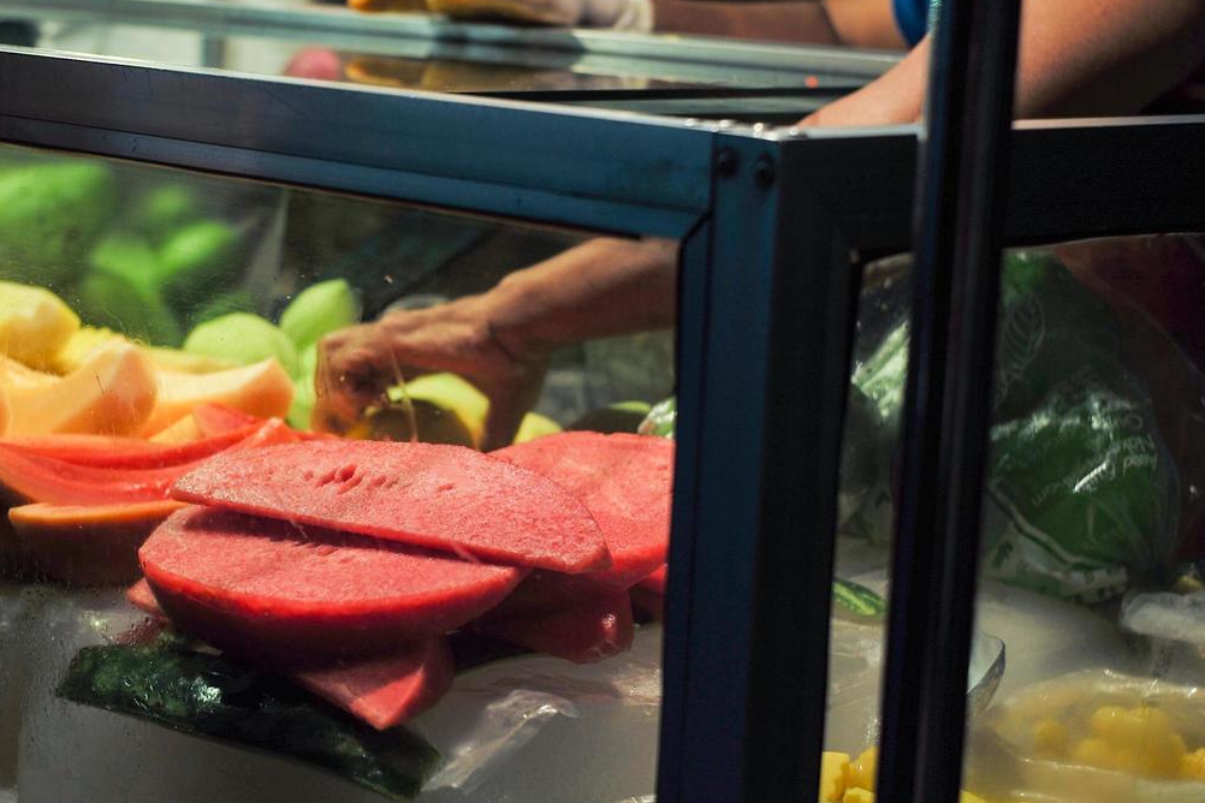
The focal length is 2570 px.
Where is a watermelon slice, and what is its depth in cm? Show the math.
Position in the image: (408, 498)
Opposite edges: (193, 469), (599, 533)
Size in pixels = sqrt((599 - 193)**2 + (533 - 469)**2) = 411 px
Actual size ~ 18.6 cm
Distance from the camera = focal length * actual size / size in pixels = 2570 * 18.6 / 411 = 116.3 cm
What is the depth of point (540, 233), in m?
1.063
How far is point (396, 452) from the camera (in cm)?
117.3
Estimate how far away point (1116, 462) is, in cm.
118.2
